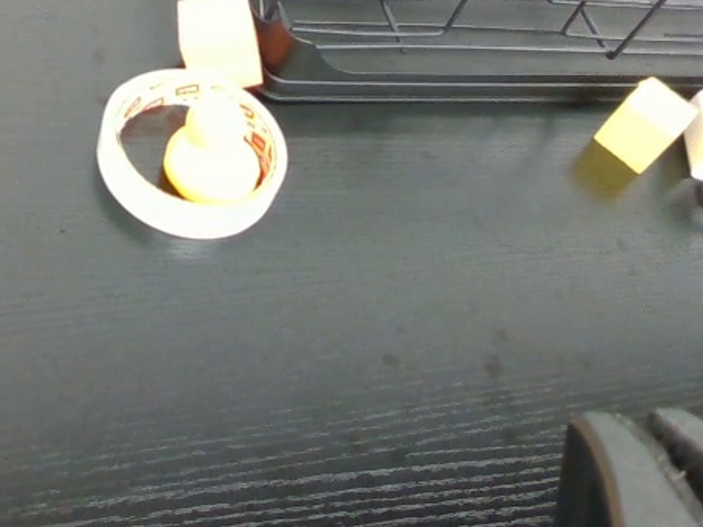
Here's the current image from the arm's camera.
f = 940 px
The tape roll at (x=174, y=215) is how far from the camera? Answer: Roughly 44.8 cm.
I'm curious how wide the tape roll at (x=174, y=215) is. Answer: roughly 9.2 cm
